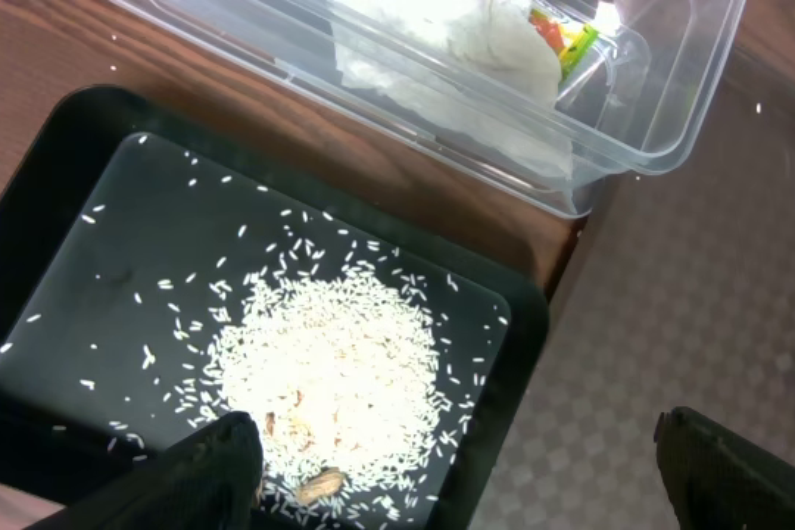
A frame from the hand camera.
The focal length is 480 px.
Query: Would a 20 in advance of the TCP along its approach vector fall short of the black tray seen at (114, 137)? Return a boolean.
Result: False
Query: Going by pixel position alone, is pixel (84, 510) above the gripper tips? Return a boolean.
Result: False.
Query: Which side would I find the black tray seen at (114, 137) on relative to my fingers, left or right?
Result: Left.
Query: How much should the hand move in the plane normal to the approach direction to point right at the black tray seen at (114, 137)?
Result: 7.5 in to the left, 0.8 in up.
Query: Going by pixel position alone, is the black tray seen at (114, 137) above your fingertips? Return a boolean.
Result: True.
